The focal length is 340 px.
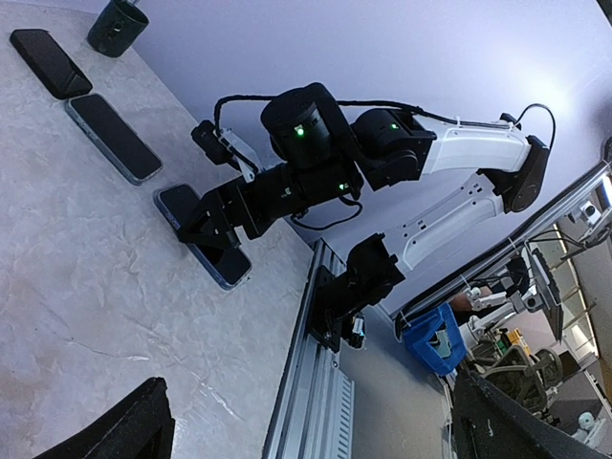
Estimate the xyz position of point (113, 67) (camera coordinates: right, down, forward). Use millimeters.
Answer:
(-336, -282, 473)

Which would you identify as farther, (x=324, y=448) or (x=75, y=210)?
(x=324, y=448)

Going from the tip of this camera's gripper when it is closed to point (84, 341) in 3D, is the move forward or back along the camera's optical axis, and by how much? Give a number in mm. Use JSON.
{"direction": "forward", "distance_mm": 118}

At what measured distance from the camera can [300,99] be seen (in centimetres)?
29.0

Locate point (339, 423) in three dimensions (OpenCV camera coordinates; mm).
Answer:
(43, 252, 392)

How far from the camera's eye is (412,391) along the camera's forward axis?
0.645 metres

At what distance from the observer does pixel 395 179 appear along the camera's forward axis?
321 millimetres

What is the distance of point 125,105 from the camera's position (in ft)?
1.456

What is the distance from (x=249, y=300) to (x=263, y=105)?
1.419 feet

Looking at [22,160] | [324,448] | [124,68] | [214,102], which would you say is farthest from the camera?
[214,102]

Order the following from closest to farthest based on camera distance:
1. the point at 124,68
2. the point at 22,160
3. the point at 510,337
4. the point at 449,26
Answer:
1. the point at 22,160
2. the point at 124,68
3. the point at 449,26
4. the point at 510,337

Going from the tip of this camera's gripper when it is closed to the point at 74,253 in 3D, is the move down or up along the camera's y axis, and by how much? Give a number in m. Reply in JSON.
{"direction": "up", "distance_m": 0.030}

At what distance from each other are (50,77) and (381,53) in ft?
1.893

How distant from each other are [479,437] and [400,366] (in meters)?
0.659

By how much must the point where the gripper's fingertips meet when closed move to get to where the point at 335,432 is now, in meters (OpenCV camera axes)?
(0.034, 0.204, 0.279)

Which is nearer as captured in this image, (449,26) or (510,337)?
(449,26)

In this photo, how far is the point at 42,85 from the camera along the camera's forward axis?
0.306 m

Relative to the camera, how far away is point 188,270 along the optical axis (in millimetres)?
366

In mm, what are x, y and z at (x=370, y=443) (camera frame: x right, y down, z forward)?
(91, 304, 412)

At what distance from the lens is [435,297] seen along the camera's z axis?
77.0cm

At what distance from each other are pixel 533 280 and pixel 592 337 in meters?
4.776

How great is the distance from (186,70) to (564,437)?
798 millimetres

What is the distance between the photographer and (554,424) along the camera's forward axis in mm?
2356

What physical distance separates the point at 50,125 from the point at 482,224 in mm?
813

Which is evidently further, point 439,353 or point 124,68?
point 439,353

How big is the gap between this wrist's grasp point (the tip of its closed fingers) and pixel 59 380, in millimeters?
199

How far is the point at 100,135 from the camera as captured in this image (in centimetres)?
34.5
